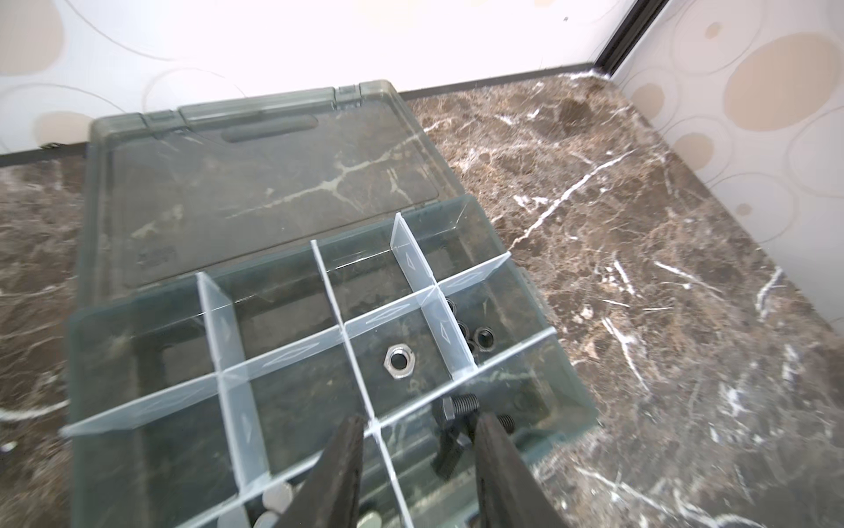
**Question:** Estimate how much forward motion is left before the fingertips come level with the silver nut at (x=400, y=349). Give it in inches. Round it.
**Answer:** ~5 in

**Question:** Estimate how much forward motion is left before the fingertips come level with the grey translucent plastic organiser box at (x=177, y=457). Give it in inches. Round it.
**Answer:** ~2 in

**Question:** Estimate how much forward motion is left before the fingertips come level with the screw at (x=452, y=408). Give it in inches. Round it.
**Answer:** ~3 in

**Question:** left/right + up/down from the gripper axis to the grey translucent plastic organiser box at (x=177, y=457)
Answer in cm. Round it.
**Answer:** Left by 16 cm and down by 11 cm

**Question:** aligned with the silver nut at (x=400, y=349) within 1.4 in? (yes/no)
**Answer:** No

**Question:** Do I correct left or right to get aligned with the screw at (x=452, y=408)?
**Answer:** Right

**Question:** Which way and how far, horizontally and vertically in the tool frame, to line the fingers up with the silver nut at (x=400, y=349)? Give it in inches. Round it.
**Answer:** Left by 1 in and down by 3 in

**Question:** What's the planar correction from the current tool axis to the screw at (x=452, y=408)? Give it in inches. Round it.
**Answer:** Right by 1 in and down by 4 in

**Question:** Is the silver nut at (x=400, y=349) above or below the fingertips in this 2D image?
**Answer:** Above

